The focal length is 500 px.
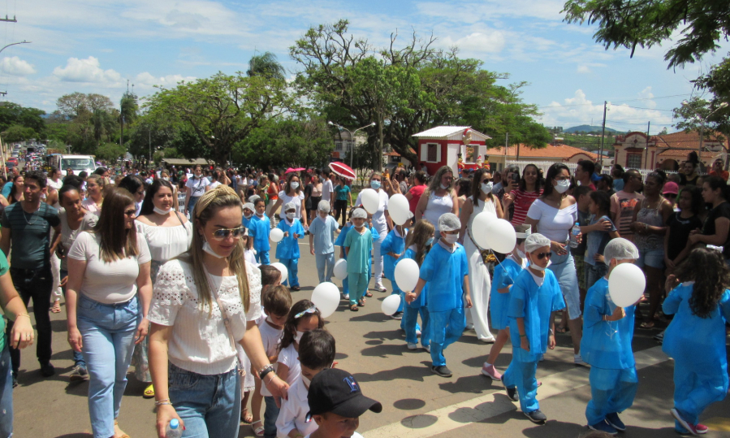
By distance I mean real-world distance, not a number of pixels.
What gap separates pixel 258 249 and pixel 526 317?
4406 mm

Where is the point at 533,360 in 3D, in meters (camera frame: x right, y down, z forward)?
(1.36, 1.14, 4.09)

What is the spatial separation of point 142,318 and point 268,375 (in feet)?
5.40

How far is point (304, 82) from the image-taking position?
3975cm

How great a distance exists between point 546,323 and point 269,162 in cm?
3647

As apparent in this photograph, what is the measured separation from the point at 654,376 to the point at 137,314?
4.98 m

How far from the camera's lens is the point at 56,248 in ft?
18.3

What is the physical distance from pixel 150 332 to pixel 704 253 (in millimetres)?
4017

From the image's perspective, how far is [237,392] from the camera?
2.52 meters

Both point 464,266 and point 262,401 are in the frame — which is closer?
point 262,401

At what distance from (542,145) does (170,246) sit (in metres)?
58.6

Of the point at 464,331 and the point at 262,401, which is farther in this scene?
the point at 464,331

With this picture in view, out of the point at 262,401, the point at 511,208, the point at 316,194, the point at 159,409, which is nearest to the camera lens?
the point at 159,409

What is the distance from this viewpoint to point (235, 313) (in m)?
2.46

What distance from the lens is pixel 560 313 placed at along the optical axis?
24.4ft

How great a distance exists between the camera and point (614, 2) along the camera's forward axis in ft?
31.8

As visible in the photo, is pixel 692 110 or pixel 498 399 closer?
pixel 498 399

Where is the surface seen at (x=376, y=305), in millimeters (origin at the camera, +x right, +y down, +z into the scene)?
(172, 1323, 7678)

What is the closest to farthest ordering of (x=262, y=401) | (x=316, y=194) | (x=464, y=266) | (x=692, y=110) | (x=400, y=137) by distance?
(x=262, y=401)
(x=464, y=266)
(x=316, y=194)
(x=692, y=110)
(x=400, y=137)

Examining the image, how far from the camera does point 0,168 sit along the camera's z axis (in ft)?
108

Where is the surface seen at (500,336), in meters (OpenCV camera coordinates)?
(1.30, 1.13, 4.84)

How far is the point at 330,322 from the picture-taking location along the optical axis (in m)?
6.81

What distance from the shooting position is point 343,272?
6405 mm
